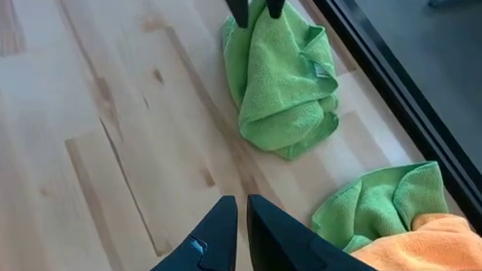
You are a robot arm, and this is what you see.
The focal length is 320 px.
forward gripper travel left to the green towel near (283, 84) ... 27.2 centimetres
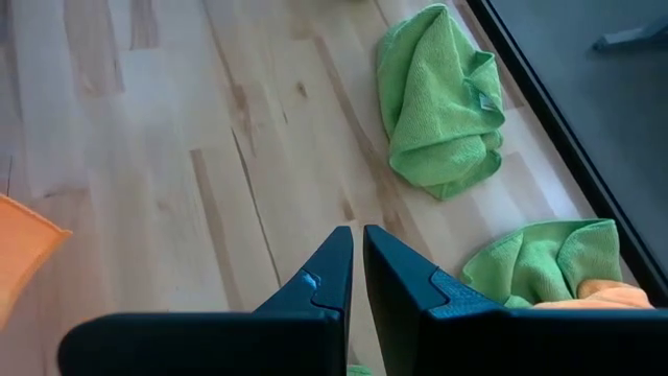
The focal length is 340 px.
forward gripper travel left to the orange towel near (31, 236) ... 11.2 centimetres
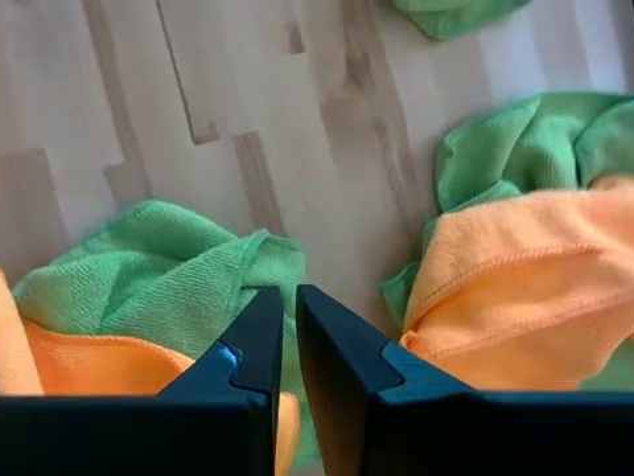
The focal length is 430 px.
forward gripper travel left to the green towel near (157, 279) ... 11.4 centimetres
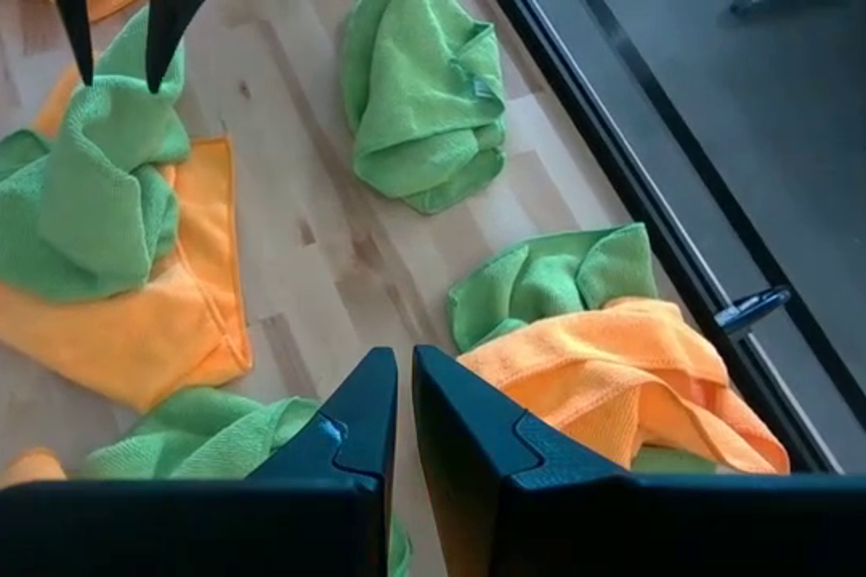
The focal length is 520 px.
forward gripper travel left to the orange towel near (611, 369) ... 18.4 centimetres
